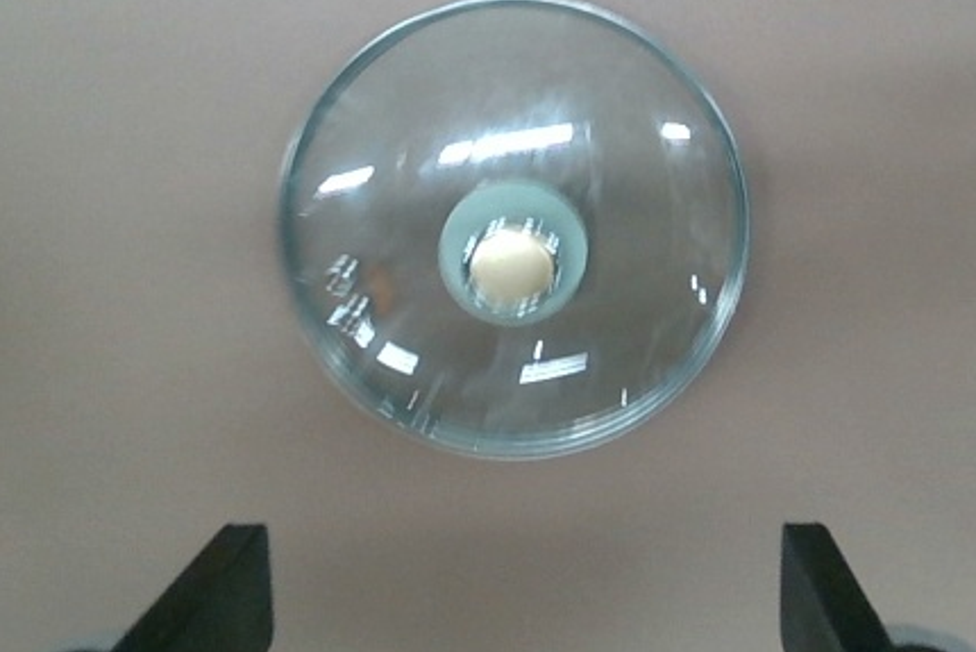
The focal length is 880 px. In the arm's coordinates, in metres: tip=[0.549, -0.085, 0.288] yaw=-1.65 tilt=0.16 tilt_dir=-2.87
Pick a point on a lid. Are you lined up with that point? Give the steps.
Lid: pixel (516, 228)
Where the gripper would land: (530, 203)
Error right in the image ~ -0.007 m
Error up in the image ~ -0.011 m
Image right, in the arm's axes = (cos(yaw), sin(yaw)) = (cos(-1.65), sin(-1.65)) = (-0.079, -0.997)
Image up, in the arm's axes = (-sin(yaw), cos(yaw)) = (0.997, -0.079)
Move = error right * image right + error up * image up = -0.007 * (-0.079, -0.997) + (-0.011) * (0.997, -0.079) = (-0.010, 0.008) m
New position = tip + move = (0.549, -0.085) + (-0.010, 0.008) = (0.539, -0.077) m
Length of the move = sqrt((-0.010)**2 + 0.008**2) = 0.013 m
Lined up (within 0.02 m)? 0.013 < 0.02, so yes
